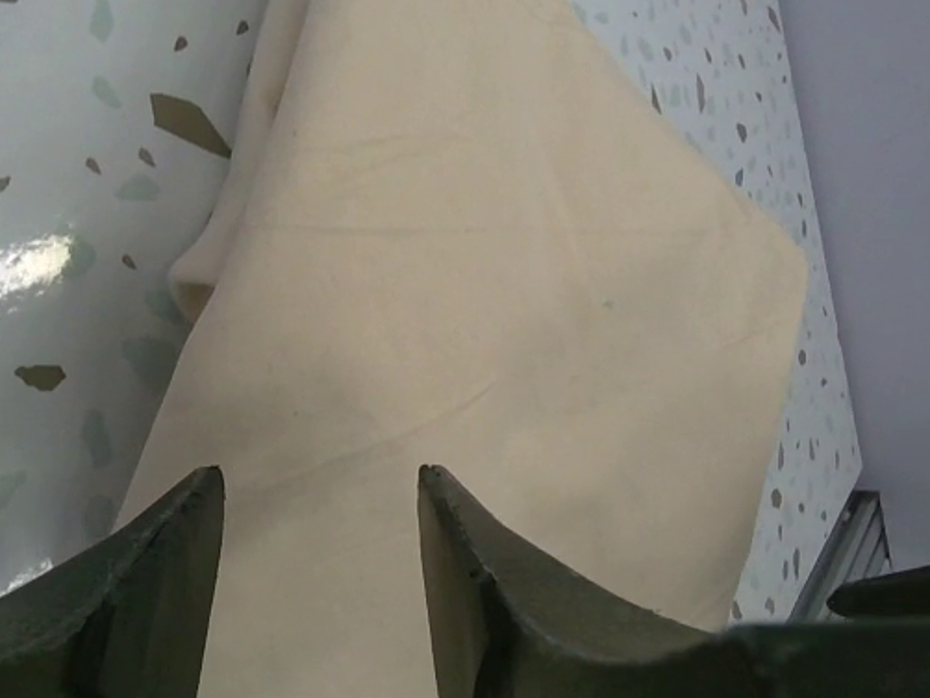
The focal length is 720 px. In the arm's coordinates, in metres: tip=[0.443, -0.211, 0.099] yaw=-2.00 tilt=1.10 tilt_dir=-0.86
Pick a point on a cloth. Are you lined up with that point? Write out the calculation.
Cloth: pixel (467, 265)
Going straight down, the gripper lands at: (144, 461)
Gap right in the image ≈ 0.071 m
Gap up in the image ≈ 0.058 m
Image right, in the arm's axes = (cos(yaw), sin(yaw)) = (cos(-2.00), sin(-2.00)) = (-0.416, -0.909)
Image up, in the arm's axes = (-sin(yaw), cos(yaw)) = (0.909, -0.416)
Move = gap right × image right + gap up × image up = 0.071 × (-0.416, -0.909) + 0.058 × (0.909, -0.416) = (0.023, -0.089) m
Target = tip + move = (0.443, -0.211) + (0.023, -0.089) = (0.466, -0.300) m
Distance to move = √(0.023² + (-0.089)²) = 0.092 m
Lined up (within 0.02 m)? 0.092 ≥ 0.02, so no
